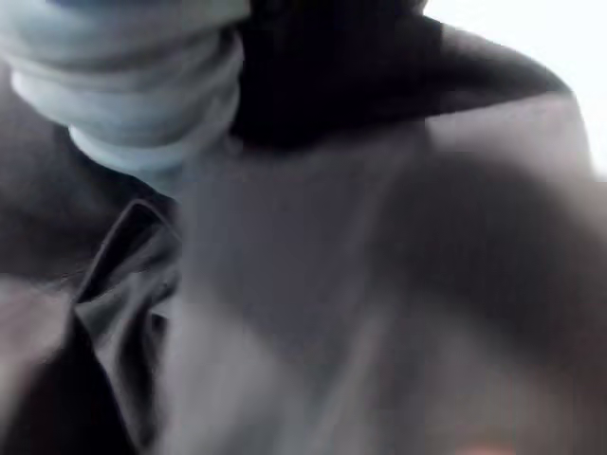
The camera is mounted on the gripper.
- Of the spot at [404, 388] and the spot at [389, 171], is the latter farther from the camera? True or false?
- True.
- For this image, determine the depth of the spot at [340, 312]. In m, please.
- Approx. 0.100m.
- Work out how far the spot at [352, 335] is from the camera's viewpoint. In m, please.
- Approx. 0.096m.
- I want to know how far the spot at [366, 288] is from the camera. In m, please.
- Approx. 0.103m.
